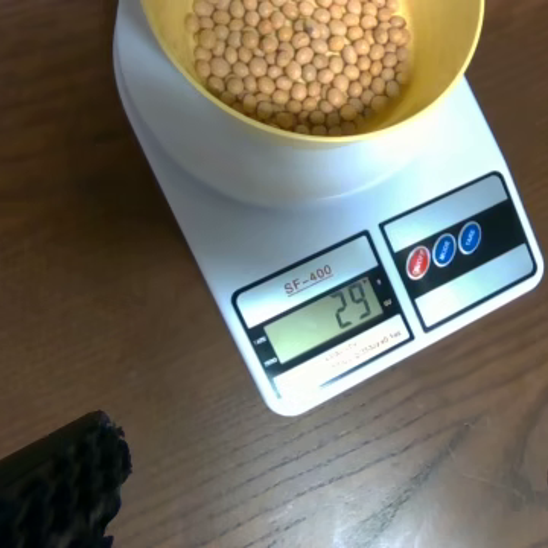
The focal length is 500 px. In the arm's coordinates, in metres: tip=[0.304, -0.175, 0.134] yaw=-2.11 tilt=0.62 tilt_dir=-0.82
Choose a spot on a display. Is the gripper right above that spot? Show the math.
Display: at (346, 306)
Where the gripper would land: (286, 386)
Offset right in the image ≈ 0.026 m
Offset up in the image ≈ 0.036 m
Image right, in the arm's axes = (cos(yaw), sin(yaw)) = (cos(-2.11), sin(-2.11)) = (-0.513, -0.858)
Image up, in the arm's axes = (-sin(yaw), cos(yaw)) = (0.858, -0.513)
Move = offset right * image right + offset up * image up = 0.026 * (-0.513, -0.858) + 0.036 * (0.858, -0.513) = (0.018, -0.041) m
Target = tip + move = (0.304, -0.175) + (0.018, -0.041) = (0.322, -0.216) m
Length of the move = sqrt(0.018^2 + (-0.041)^2) = 0.045 m
Lined up (within 0.02 m)? 0.045 >= 0.02, so no
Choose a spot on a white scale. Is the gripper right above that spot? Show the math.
White scale: at (363, 242)
Where the gripper would land: (286, 386)
Offset right in the image ≈ 0.032 m
Offset up in the image ≈ 0.065 m
Image right, in the arm's axes = (cos(yaw), sin(yaw)) = (cos(-2.11), sin(-2.11)) = (-0.513, -0.858)
Image up, in the arm's axes = (-sin(yaw), cos(yaw)) = (0.858, -0.513)
Move = offset right * image right + offset up * image up = 0.032 * (-0.513, -0.858) + 0.065 * (0.858, -0.513) = (0.039, -0.061) m
Target = tip + move = (0.304, -0.175) + (0.039, -0.061) = (0.343, -0.236) m
Length of the move = sqrt(0.039^2 + (-0.061)^2) = 0.072 m
Lined up (within 0.02 m)? 0.072 >= 0.02, so no
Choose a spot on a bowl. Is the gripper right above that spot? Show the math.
Bowl: at (434, 52)
Where the gripper would land: (286, 386)
Offset right in the image ≈ 0.052 m
Offset up in the image ≈ 0.136 m
Image right, in the arm's axes = (cos(yaw), sin(yaw)) = (cos(-2.11), sin(-2.11)) = (-0.513, -0.858)
Image up, in the arm's axes = (-sin(yaw), cos(yaw)) = (0.858, -0.513)
Move = offset right * image right + offset up * image up = 0.052 * (-0.513, -0.858) + 0.136 * (0.858, -0.513) = (0.090, -0.114) m
Target = tip + move = (0.304, -0.175) + (0.090, -0.114) = (0.394, -0.289) m
Length of the move = sqrt(0.090^2 + (-0.114)^2) = 0.145 m
Lined up (within 0.02 m)? 0.145 >= 0.02, so no
